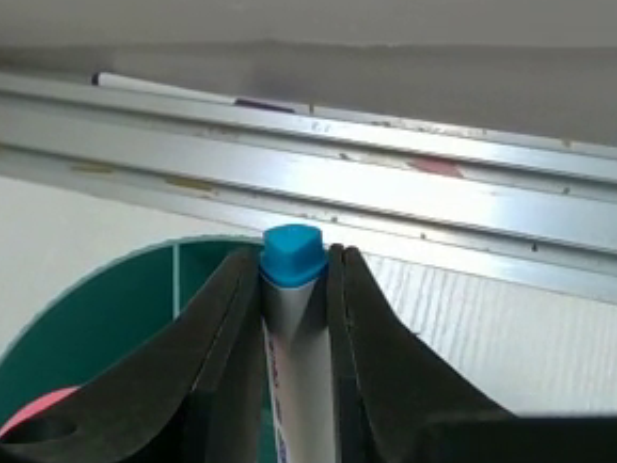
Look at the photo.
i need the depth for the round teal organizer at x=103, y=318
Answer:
26.3 cm
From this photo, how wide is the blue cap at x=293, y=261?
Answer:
1.1 cm
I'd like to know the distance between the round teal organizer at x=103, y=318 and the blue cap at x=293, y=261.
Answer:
14.8 cm
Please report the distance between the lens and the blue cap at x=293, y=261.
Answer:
13.4 cm
